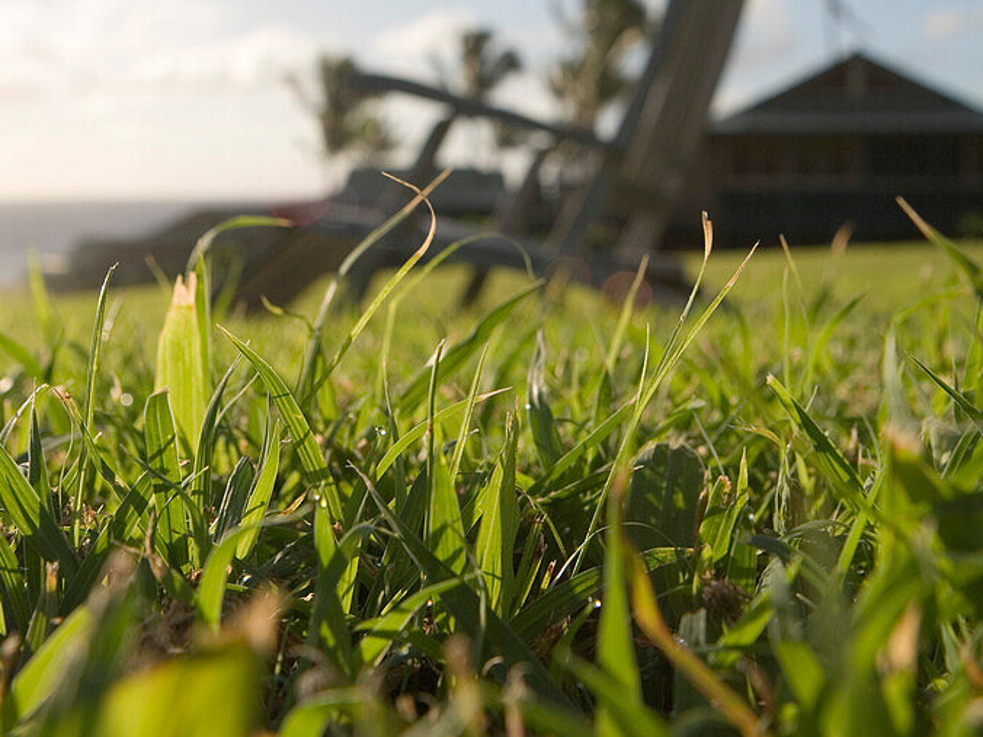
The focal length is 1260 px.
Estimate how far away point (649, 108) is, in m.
2.60
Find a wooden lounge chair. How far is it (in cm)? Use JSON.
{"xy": [617, 164], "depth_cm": 252.1}
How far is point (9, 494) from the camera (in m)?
0.90
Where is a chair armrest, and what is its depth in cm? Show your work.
Location: (468, 105)
Edge pixels: (348, 76), (610, 147)
Apparent span = sqrt((610 - 348)^2 + (147 - 76)^2) = 271 px
Actual span: about 50.0 cm
Depth = focal length * actual span / apparent span = 1260 * 50.0 / 271 = 232.5 cm
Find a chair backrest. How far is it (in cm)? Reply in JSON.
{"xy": [675, 70], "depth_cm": 264.0}
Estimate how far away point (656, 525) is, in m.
0.95
